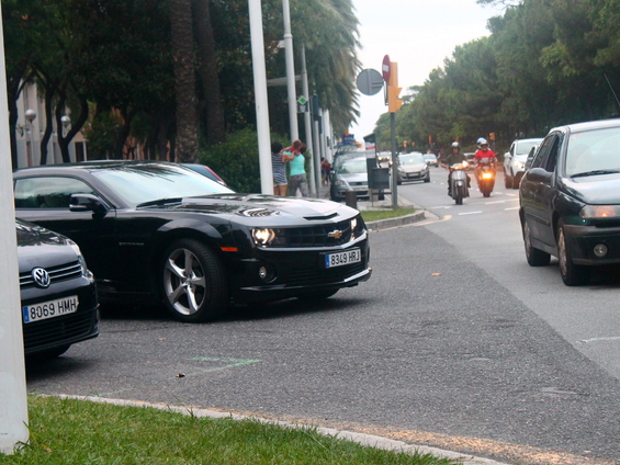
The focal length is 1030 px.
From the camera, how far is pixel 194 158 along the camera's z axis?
23.7 m

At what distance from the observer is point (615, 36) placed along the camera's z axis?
4440 cm

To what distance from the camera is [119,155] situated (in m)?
54.4

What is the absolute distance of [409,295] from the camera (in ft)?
33.1

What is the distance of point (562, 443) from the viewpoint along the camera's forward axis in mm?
4666

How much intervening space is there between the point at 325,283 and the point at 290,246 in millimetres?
530

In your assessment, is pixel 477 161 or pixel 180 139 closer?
pixel 180 139

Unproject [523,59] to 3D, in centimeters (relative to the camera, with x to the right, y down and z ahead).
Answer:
(1257, -1015, 6029)

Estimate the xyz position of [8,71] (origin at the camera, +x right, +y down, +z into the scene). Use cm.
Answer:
(-1118, -595, 3816)

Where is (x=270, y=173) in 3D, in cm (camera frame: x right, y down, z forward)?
(-69, -103, 1807)

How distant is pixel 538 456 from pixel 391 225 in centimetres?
1660

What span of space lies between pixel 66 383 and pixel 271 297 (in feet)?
8.39

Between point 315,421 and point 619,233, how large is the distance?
509 cm

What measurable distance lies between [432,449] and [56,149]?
76.6 m

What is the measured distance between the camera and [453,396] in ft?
18.8

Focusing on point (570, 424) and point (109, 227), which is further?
point (109, 227)

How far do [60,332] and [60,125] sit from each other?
43574 mm

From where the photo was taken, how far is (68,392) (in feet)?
20.9

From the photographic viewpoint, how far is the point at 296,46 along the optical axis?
4036cm

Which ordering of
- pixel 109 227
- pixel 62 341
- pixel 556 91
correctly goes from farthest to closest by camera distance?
pixel 556 91, pixel 109 227, pixel 62 341

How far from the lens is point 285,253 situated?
29.3ft

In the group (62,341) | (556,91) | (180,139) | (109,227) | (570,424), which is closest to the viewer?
(570,424)

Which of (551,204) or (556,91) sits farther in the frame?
(556,91)
